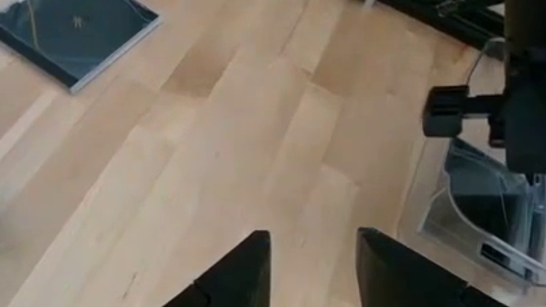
Along the viewing direction, how far away is the spot at pixel (x=109, y=89)? [centimeters] Reply in plain English. Answer: The camera is 45 cm from the spot at pixel (x=109, y=89).
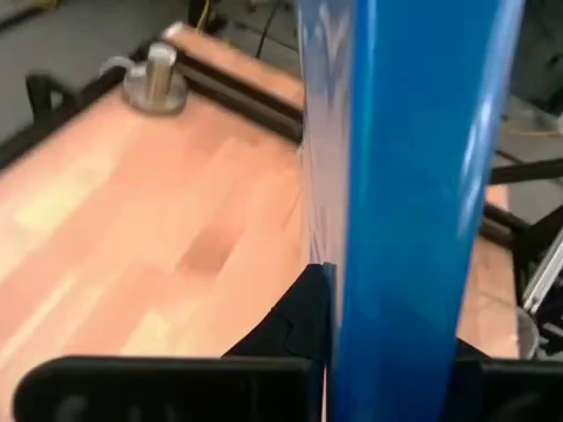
Along the viewing direction, how far away is the spot at pixel (x=192, y=106)? [centimeters] Reply in plain English. Answer: The camera is 64 cm from the spot at pixel (x=192, y=106).
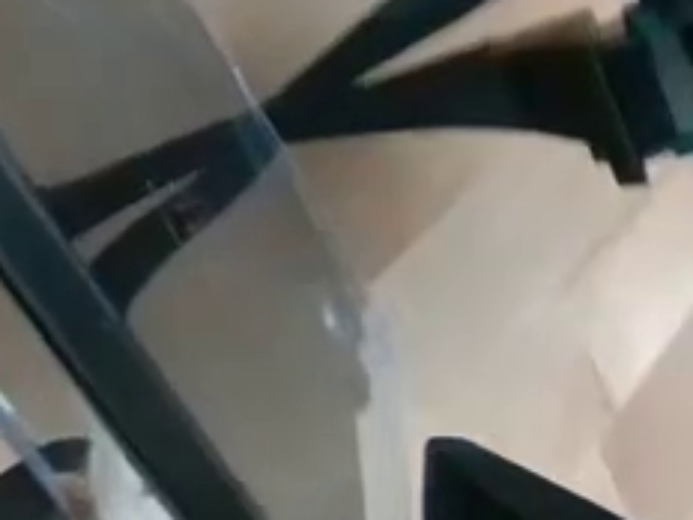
Along the viewing direction, how far away is the spot at pixel (x=132, y=494)? [centimeters] Reply in plain English. Answer: The camera is 9 cm from the spot at pixel (x=132, y=494).
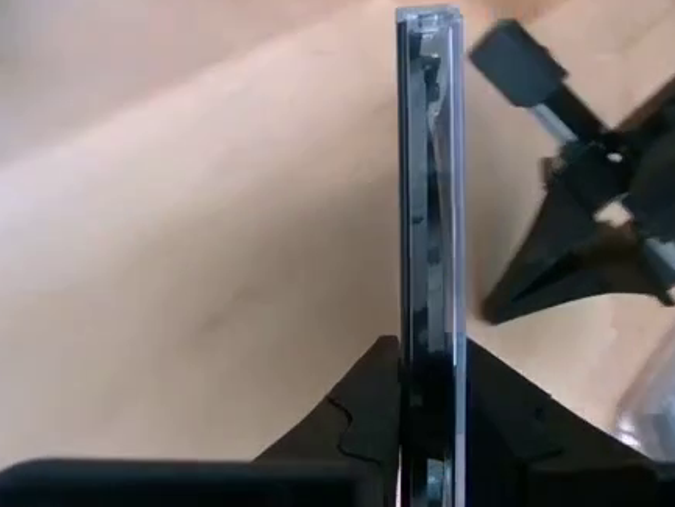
Along the viewing direction, how far away is the spot at pixel (x=647, y=367)? [centimeters] Reply in plain English. Answer: The camera is 33 cm from the spot at pixel (x=647, y=367).
